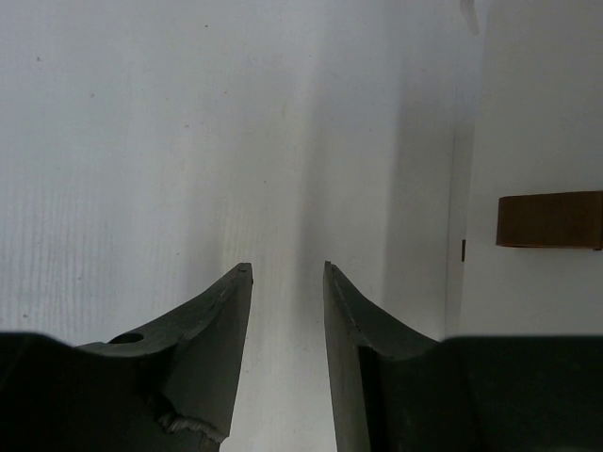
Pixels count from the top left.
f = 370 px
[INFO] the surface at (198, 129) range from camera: 0.280 meters
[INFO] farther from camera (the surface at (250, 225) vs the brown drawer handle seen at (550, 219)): The surface at (250, 225)
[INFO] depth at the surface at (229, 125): 0.288 meters
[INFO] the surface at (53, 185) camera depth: 0.245 meters
